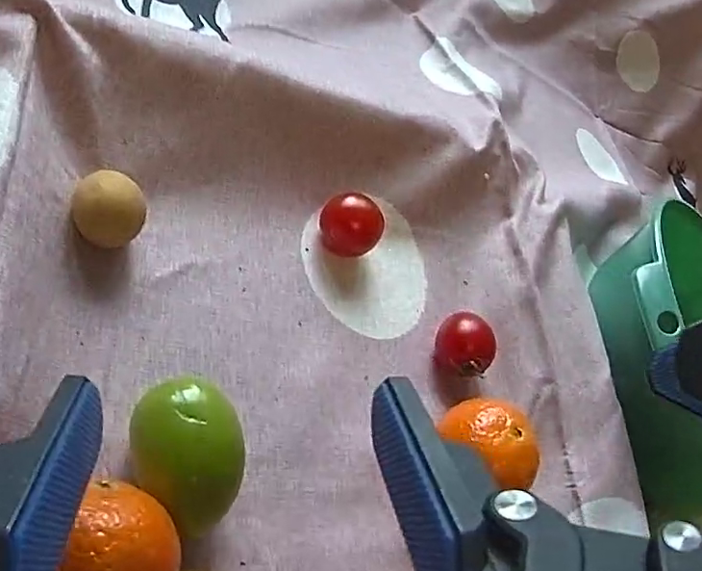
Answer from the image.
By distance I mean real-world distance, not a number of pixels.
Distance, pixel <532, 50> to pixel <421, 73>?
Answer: Around 8.5 inches.
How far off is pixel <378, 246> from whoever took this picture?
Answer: Around 10.9 inches.
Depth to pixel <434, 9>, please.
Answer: Around 16.8 inches.
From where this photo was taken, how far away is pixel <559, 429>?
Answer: Around 10.5 inches.
